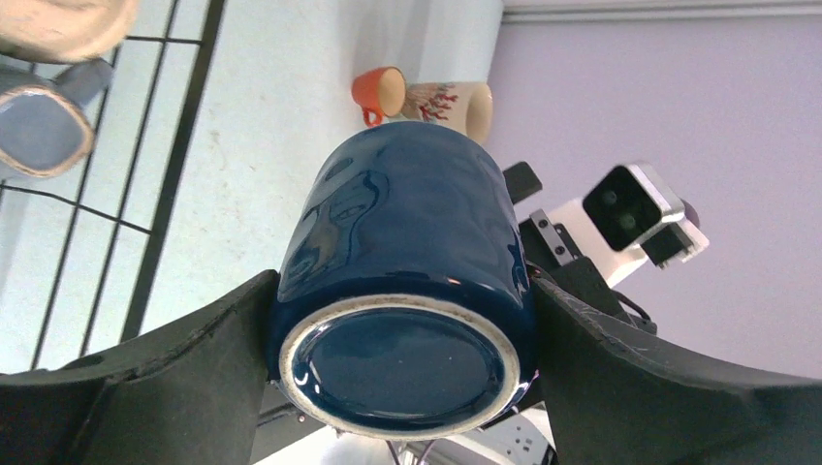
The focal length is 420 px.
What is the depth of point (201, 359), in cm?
8.3
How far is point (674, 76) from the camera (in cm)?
76.9
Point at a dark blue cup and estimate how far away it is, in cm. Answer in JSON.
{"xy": [403, 357], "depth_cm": 11.4}
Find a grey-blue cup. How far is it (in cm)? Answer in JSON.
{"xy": [47, 131], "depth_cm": 21.5}
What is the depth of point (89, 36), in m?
0.227
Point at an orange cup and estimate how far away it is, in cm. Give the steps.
Location: (378, 87)
Edges: (359, 104), (405, 82)
Span in pixels = sqrt((405 - 359)^2 + (104 - 82)^2) = 51 px
Actual span ≈ 7.0 cm
Distance = focal length * actual span / span in pixels = 420 * 7.0 / 51 = 57.6 cm
